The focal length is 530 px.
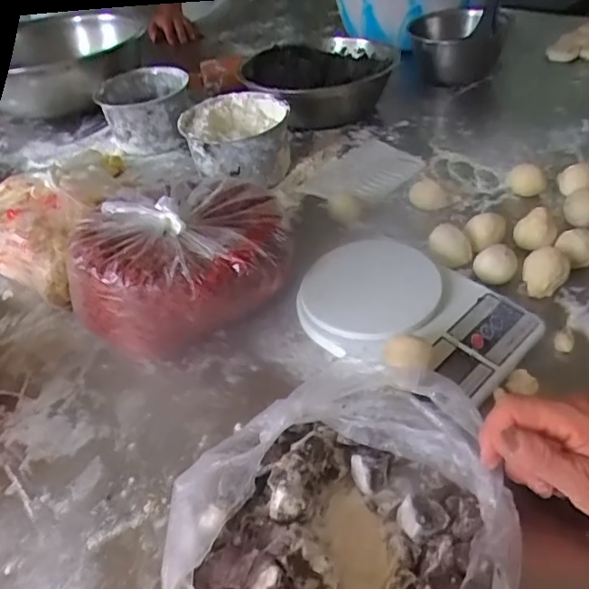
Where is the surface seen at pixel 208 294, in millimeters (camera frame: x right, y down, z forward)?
(-79, 0, 484)

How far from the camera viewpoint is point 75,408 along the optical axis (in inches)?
19.61

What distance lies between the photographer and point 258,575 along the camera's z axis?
311 mm

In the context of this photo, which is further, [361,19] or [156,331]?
[361,19]

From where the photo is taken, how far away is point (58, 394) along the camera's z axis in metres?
0.52

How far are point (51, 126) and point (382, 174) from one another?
662 millimetres

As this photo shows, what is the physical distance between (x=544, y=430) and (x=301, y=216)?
17.01 inches

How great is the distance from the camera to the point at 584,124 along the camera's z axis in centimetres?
73.8

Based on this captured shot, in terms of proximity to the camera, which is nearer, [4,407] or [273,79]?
[4,407]

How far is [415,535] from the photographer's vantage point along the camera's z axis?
0.36 metres

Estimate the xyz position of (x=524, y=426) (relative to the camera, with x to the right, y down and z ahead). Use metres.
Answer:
(0.150, 0.086, 0.346)

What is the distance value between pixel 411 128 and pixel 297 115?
0.18 meters

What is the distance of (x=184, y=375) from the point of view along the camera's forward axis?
510 millimetres

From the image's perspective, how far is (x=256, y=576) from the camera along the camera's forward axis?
1.022 feet

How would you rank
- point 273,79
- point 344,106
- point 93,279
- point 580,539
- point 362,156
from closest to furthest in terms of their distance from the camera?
1. point 580,539
2. point 93,279
3. point 362,156
4. point 344,106
5. point 273,79

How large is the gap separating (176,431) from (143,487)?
0.178ft

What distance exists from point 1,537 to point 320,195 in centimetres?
50.7

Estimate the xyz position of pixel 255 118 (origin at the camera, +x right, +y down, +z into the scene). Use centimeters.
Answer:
(-5.9, -26.4, 79.8)

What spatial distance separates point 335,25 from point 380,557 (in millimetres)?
1315

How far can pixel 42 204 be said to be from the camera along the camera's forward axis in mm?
650

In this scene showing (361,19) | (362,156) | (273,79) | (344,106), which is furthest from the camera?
(361,19)

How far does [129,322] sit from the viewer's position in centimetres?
49.6

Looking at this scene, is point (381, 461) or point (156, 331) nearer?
point (381, 461)
